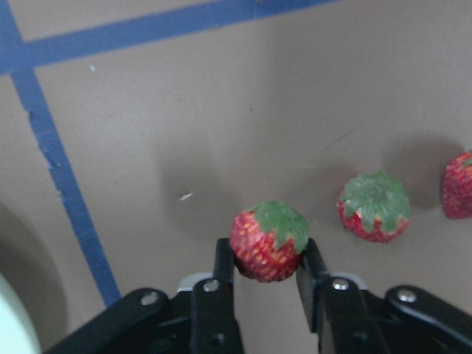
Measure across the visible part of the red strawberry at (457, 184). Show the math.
Real size ≈ 3.0 cm
Opposite edges: (457, 156), (457, 218)
Size in the image = 218 − 156 = 62 px
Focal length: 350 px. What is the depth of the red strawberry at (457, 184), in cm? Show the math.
Depth = focal length × real size ÷ size in the image = 350 × 3.0 ÷ 62 = 16.9 cm
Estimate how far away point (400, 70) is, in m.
0.15
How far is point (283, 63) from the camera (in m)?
0.15
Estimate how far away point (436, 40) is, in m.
0.15
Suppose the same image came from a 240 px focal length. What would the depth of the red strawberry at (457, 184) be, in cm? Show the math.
Depth = focal length × real size ÷ size in the image = 240 × 3.0 ÷ 62 = 11.6 cm
